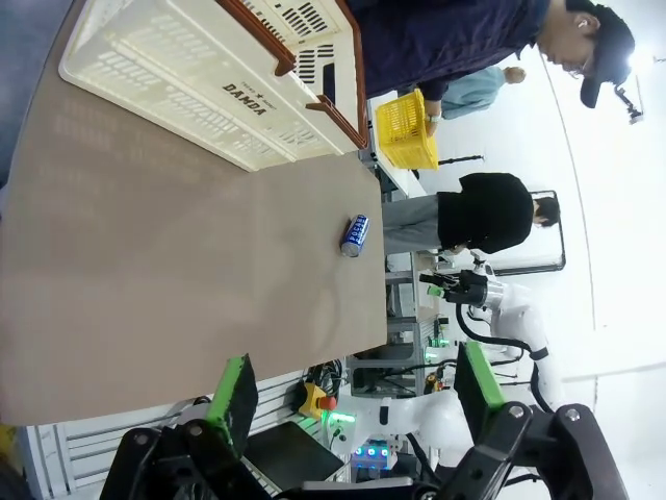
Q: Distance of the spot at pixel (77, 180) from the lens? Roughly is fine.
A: About 32 cm
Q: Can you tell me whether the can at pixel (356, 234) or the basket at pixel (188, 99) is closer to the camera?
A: The basket
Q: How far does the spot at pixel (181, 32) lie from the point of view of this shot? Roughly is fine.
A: About 27 cm
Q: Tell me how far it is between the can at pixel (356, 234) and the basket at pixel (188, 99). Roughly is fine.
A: About 66 cm
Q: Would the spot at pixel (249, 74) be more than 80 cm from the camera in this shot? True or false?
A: False
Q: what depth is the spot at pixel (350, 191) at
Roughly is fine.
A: About 107 cm
